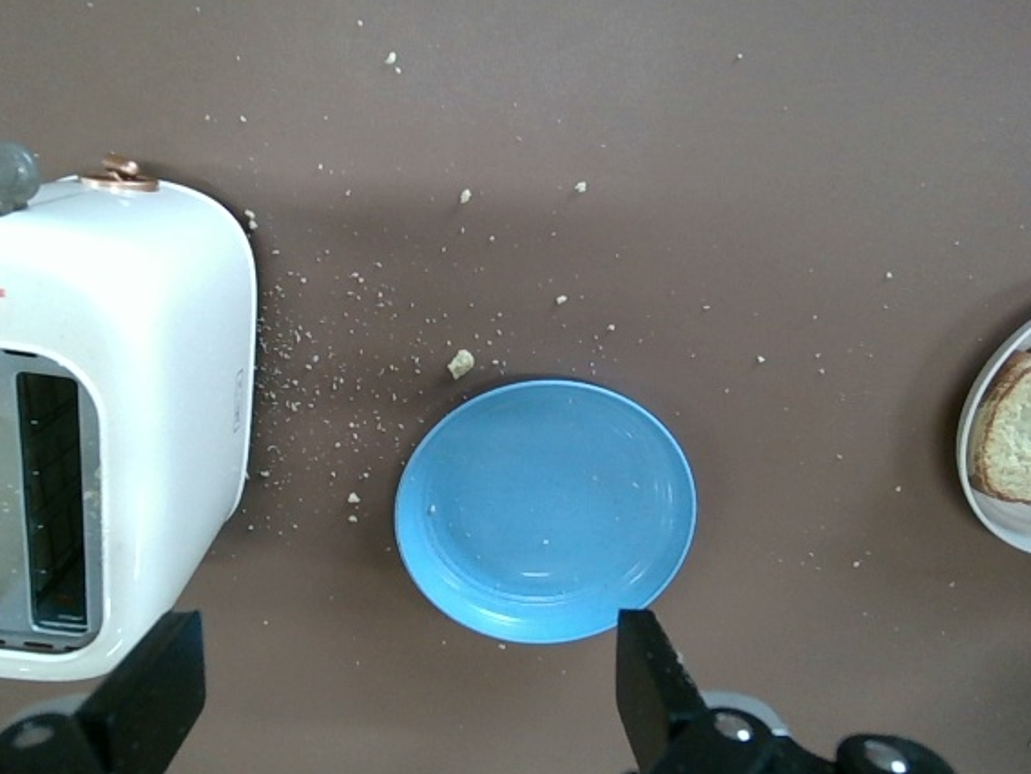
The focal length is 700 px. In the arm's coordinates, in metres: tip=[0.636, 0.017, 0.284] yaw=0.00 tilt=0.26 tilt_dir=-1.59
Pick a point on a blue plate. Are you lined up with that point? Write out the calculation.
Blue plate: pixel (546, 506)
Spot straight below the gripper: (441, 298)
Offset right in the picture ≈ 0.069 m
Offset up in the picture ≈ -0.146 m
Picture right, in the arm's axes = (cos(yaw), sin(yaw)) = (cos(0.00), sin(0.00)) = (1.000, 0.000)
Picture up, in the arm's axes = (-sin(yaw), cos(yaw)) = (0.000, 1.000)
Move = offset right · picture right + offset up · picture up = 0.069 · (1.000, 0.000) + (-0.146) · (0.000, 1.000) = (0.069, -0.146) m
New position = tip + move = (0.636, 0.017) + (0.069, -0.146) = (0.705, -0.129) m
Distance to move = √(0.069² + (-0.146)²) = 0.161 m
Lined up (within 0.02 m)? 0.161 ≥ 0.02, so no
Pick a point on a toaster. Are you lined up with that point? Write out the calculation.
Toaster: pixel (98, 305)
Spot straight below the gripper: (441, 298)
Offset right in the picture ≈ -0.130 m
Offset up in the picture ≈ 0.042 m
Picture right, in the arm's axes = (cos(yaw), sin(yaw)) = (cos(0.00), sin(0.00)) = (1.000, 0.000)
Picture up, in the arm's axes = (-sin(yaw), cos(yaw)) = (0.000, 1.000)
Move = offset right · picture right + offset up · picture up = -0.130 · (1.000, 0.000) + 0.042 · (0.000, 1.000) = (-0.130, 0.042) m
New position = tip + move = (0.636, 0.017) + (-0.130, 0.042) = (0.506, 0.059) m
Distance to move = √((-0.130)² + 0.042²) = 0.137 m
Lined up (within 0.02 m)? 0.137 ≥ 0.02, so no
